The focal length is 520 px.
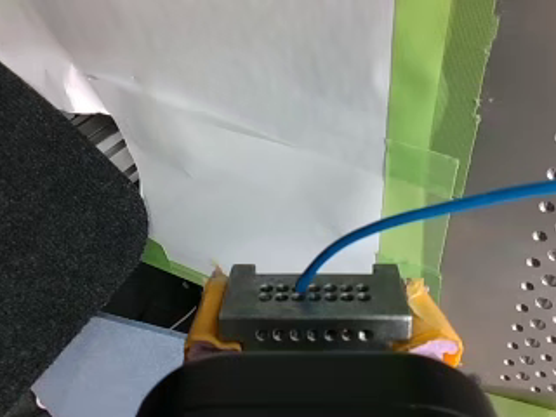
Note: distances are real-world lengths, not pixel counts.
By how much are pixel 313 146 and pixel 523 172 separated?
0.387ft

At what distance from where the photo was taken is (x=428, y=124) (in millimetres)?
250

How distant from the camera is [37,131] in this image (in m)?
0.454

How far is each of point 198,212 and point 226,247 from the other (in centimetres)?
3.8

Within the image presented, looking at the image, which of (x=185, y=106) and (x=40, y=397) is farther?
(x=40, y=397)

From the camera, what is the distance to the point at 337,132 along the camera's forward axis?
289 mm

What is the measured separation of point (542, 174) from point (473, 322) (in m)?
0.133

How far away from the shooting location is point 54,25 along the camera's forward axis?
399 mm

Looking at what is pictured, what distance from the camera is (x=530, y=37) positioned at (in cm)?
19.9

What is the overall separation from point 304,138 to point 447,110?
0.093 metres

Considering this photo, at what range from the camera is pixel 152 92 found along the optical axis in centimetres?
38.7

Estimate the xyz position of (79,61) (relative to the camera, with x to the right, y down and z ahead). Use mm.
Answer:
(-154, -114, 420)

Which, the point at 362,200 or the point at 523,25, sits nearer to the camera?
the point at 523,25

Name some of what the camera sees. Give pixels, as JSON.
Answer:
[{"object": "thin blue cable", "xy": [473, 204]}]

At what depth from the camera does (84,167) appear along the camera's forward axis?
47.1 centimetres

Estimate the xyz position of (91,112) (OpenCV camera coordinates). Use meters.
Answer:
(-0.157, -0.081, 0.455)

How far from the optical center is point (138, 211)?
495mm

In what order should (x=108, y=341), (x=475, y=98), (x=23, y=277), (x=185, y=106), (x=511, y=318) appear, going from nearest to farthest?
(x=475, y=98)
(x=511, y=318)
(x=185, y=106)
(x=23, y=277)
(x=108, y=341)
